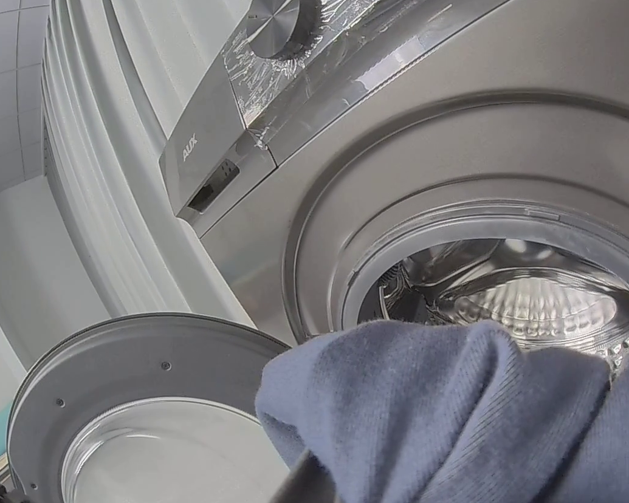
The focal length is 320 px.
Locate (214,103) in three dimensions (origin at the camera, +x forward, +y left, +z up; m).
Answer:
(0.274, 0.095, 0.136)

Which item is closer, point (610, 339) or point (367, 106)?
point (367, 106)

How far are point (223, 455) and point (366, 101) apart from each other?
324 millimetres

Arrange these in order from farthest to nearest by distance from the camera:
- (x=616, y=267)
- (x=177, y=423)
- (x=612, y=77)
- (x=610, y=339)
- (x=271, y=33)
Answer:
(x=610, y=339) → (x=177, y=423) → (x=271, y=33) → (x=616, y=267) → (x=612, y=77)

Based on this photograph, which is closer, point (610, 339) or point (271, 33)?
point (271, 33)

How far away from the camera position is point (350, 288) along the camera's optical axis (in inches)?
11.19

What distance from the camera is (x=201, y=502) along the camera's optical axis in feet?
0.836

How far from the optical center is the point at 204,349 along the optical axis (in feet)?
1.033

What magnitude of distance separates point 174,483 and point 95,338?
16.4 cm

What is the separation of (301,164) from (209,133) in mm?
114

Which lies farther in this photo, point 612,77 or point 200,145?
point 200,145

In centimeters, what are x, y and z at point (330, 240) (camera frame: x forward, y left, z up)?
(28.0, -1.4, 1.0)

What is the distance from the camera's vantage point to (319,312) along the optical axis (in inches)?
13.50

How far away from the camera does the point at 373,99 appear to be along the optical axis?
183 millimetres

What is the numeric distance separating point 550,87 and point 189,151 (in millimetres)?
333

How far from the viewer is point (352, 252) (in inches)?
10.66

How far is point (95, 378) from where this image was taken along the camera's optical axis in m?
0.284

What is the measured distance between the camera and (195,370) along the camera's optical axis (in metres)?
0.312

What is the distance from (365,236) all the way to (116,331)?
269 mm

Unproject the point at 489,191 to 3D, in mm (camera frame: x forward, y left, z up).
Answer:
(174, -108, 38)

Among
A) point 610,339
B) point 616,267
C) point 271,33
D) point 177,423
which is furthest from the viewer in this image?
point 610,339

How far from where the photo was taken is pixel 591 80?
105 millimetres

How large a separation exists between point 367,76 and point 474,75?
6.5 cm
